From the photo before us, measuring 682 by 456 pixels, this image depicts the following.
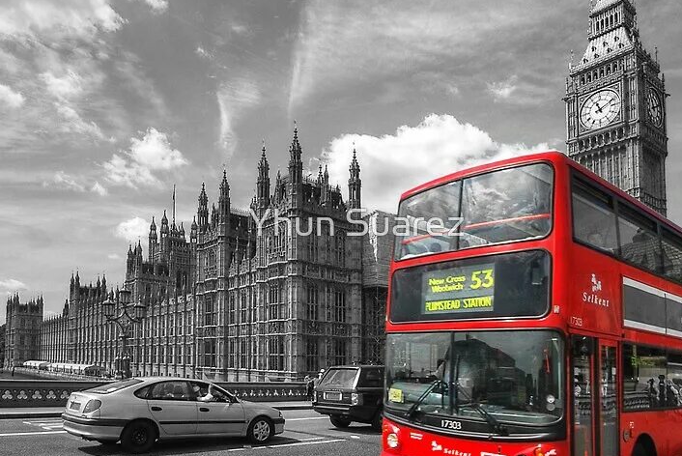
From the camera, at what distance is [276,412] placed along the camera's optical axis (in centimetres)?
1507

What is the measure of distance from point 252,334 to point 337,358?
31.2ft

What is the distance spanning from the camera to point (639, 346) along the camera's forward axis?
30.7 feet

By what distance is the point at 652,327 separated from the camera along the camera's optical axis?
9789 millimetres

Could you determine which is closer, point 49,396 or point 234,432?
point 234,432

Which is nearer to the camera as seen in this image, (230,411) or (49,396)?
(230,411)

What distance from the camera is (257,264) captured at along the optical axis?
6349cm

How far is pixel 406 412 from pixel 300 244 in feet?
164

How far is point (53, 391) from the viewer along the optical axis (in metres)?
23.9

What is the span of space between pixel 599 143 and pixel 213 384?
239 feet

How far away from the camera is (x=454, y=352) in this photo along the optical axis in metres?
8.25

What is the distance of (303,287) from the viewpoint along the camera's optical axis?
2287 inches

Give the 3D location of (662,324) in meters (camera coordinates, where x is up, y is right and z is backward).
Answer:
(-1.54, 5.12, -10.10)

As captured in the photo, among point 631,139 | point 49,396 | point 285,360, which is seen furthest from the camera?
point 631,139

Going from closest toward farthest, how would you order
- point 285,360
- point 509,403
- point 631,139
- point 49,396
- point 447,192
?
point 509,403
point 447,192
point 49,396
point 285,360
point 631,139

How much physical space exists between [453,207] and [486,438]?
3.12 metres

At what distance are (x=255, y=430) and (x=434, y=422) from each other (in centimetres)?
712

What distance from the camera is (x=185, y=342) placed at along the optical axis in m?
77.1

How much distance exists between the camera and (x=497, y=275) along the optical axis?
8.03 m

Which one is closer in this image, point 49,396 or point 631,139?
point 49,396

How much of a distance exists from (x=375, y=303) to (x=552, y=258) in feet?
183

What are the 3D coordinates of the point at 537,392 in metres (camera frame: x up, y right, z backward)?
(-1.95, 2.32, -7.52)

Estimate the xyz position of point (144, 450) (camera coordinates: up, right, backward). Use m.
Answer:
(-4.45, -3.92, -12.87)
